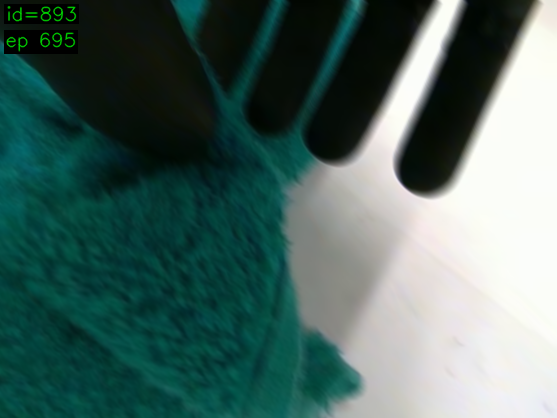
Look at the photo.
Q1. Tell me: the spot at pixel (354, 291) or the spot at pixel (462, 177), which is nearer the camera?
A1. the spot at pixel (354, 291)

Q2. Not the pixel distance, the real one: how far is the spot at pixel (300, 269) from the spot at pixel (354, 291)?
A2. about 22 mm

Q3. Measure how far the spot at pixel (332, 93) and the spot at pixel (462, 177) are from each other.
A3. about 163 mm

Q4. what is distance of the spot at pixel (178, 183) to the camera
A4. about 100 mm

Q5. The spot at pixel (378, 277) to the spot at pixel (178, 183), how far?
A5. about 125 mm

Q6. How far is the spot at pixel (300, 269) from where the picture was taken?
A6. about 194 mm

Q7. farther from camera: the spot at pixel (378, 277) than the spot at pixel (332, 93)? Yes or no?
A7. yes

